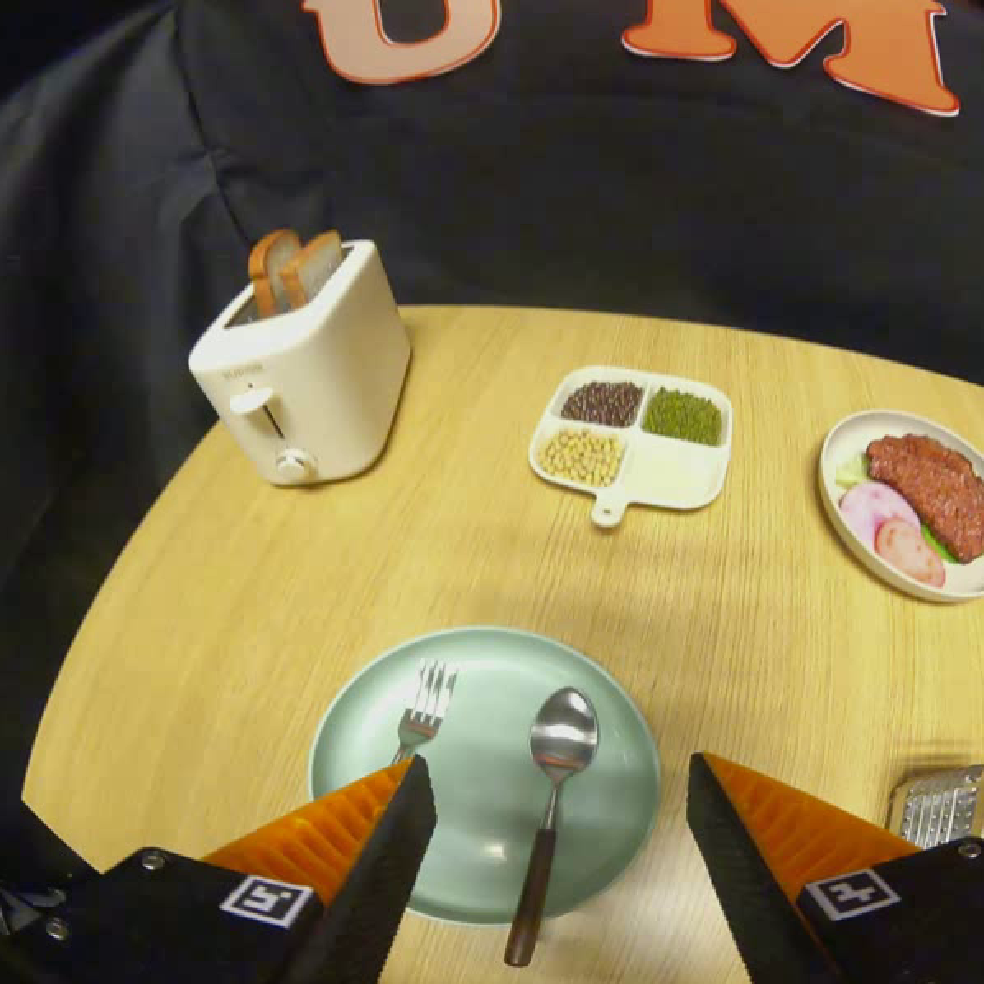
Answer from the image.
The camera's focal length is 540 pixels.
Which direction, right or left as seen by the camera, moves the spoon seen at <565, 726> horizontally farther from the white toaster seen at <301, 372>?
Right.
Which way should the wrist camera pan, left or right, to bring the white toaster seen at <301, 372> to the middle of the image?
Left.
